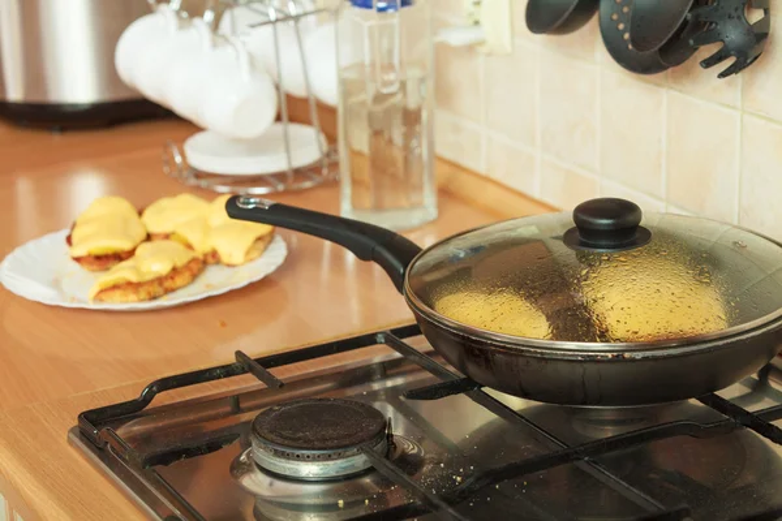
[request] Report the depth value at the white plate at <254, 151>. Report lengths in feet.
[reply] ~5.7 ft
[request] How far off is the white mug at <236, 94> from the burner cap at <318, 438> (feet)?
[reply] ~1.8 ft
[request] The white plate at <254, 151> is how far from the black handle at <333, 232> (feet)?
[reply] ~1.4 ft
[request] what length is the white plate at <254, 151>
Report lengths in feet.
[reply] ~0.4 ft
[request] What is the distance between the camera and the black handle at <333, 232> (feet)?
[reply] ~4.3 ft
